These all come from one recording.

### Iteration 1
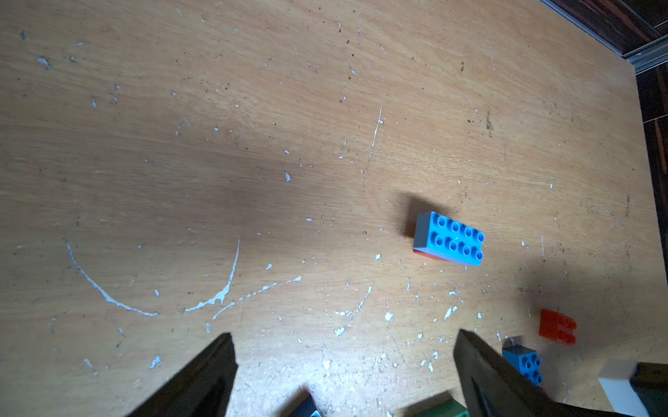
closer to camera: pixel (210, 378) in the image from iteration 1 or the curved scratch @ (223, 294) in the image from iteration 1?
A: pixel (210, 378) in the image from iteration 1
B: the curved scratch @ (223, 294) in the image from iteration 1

A

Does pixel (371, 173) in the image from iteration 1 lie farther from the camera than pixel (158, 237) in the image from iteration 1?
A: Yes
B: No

A


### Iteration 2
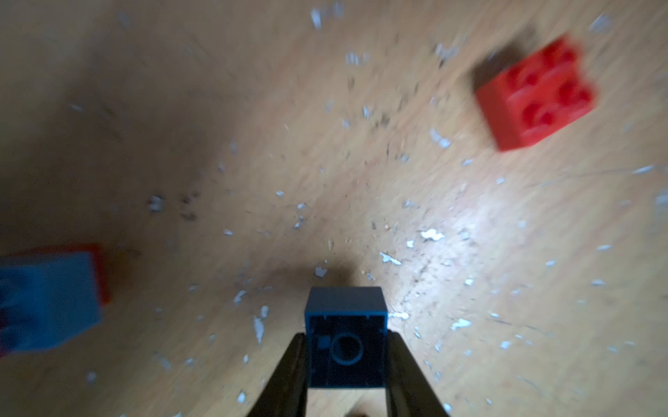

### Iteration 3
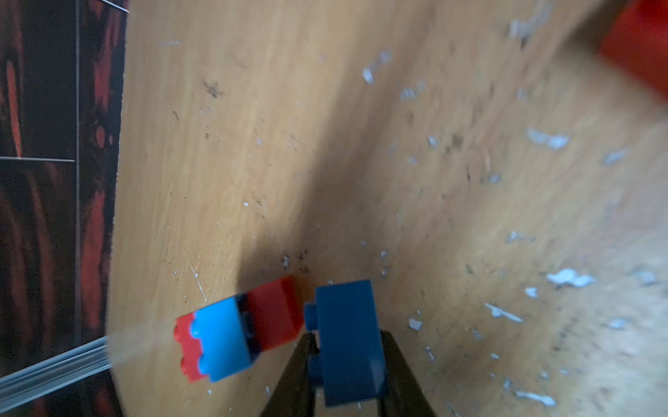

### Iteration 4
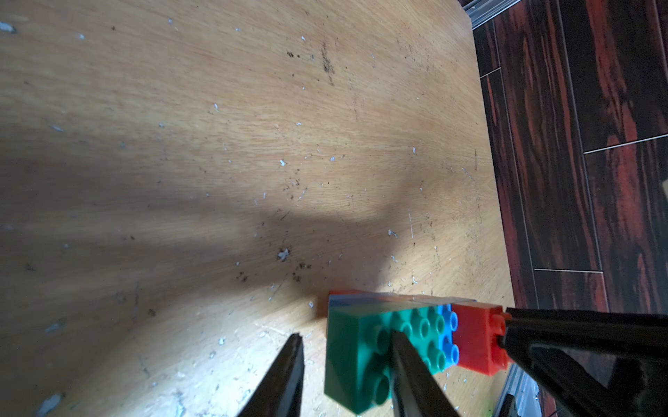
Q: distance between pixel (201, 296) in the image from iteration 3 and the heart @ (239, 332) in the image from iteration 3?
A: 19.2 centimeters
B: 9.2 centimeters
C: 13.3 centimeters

C

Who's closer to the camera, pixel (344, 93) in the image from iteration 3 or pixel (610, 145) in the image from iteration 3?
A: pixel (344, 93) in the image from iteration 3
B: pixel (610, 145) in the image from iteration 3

B

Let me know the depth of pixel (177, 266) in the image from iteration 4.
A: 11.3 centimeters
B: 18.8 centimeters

A

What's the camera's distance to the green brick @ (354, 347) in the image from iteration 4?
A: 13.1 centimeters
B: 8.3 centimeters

B

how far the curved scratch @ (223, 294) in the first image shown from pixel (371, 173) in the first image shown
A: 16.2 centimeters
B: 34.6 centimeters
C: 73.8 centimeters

A

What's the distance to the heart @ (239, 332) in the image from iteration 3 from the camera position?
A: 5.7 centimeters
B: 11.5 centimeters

B

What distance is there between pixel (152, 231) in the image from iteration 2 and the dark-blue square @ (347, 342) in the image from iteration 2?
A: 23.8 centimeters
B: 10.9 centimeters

B

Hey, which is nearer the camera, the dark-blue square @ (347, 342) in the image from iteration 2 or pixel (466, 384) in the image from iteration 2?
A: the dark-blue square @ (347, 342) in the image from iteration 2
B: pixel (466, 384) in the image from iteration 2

A

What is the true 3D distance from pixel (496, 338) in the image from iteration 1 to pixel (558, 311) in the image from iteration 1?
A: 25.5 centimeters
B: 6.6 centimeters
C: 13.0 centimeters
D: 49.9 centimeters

C

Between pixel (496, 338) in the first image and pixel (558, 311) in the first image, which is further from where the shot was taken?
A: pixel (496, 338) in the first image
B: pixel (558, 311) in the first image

B

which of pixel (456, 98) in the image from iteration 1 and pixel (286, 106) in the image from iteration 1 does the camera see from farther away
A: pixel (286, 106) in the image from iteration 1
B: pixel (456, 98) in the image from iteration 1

B

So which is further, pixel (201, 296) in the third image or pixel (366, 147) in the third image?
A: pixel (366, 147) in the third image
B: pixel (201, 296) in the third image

B

